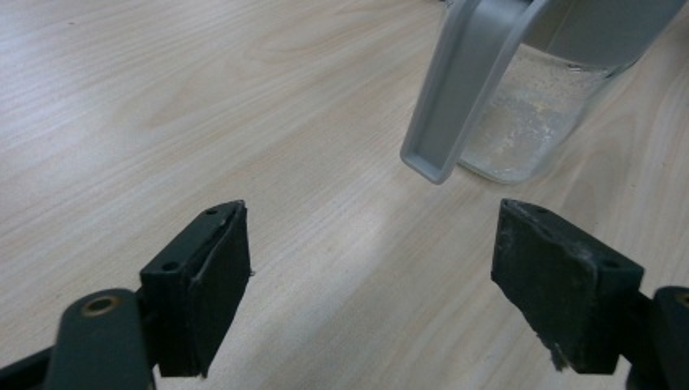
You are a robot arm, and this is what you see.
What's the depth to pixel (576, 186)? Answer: 17.7 centimetres
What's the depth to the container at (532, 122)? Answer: 14.3 centimetres
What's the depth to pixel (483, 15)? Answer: 10.5 centimetres
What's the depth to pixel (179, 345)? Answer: 6.6 centimetres
